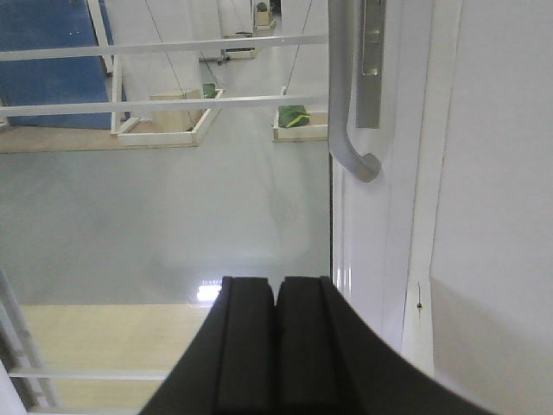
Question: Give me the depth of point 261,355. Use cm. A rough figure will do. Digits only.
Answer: 8

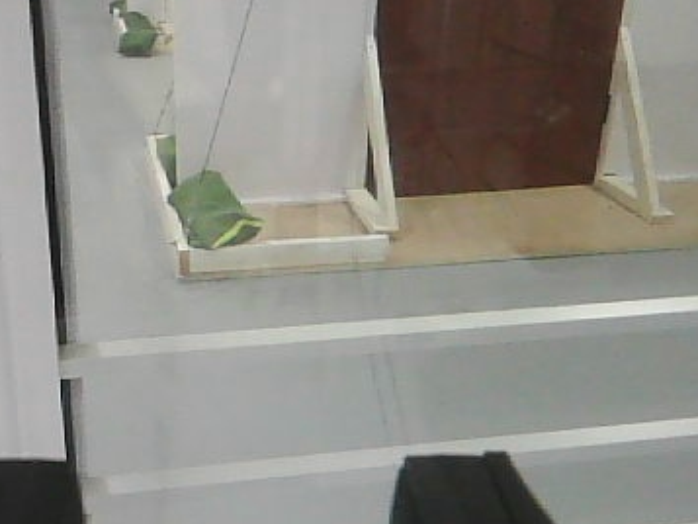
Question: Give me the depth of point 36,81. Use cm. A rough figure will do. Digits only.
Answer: 33

